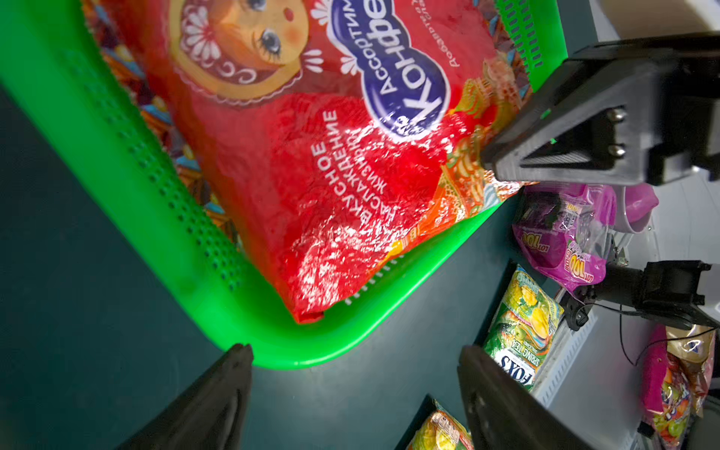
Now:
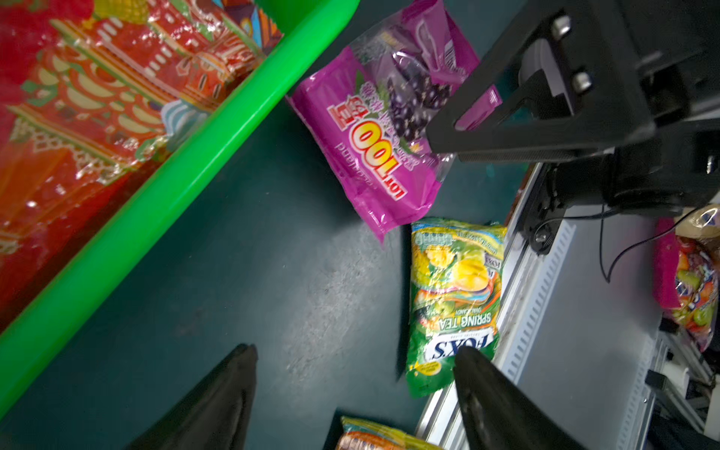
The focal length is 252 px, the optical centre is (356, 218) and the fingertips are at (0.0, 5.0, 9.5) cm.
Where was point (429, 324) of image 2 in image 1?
[506, 338]
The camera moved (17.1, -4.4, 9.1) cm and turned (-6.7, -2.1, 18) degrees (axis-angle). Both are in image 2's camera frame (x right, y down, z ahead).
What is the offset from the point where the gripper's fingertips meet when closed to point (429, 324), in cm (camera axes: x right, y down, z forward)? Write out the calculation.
Match in image 1: (506, 338)
Lens distortion: small
With the camera's turn undone = (506, 338) rotated by (6.7, 2.1, -18) degrees = (538, 255)
Shift in x = 538 - 429 = 109 px
Pixels from centre = 538 - 356 = 182 px
Depth = (focal length × move right - pixels from centre × move ahead) / shift = (252 × 17.1 - 182 × 9.1) / 109 = (4309.2 - 1656.2) / 109 = 2653 / 109 = 24.3 cm
Right of the camera ≈ 7.0 cm
Down from the camera ≈ 9.5 cm
Offset = (right, down, depth) - fingertips = (7.0, 9.5, 24.3) - (0.0, 5.0, 9.5) = (7.0, 4.5, 14.8) cm
Between the fingers? no
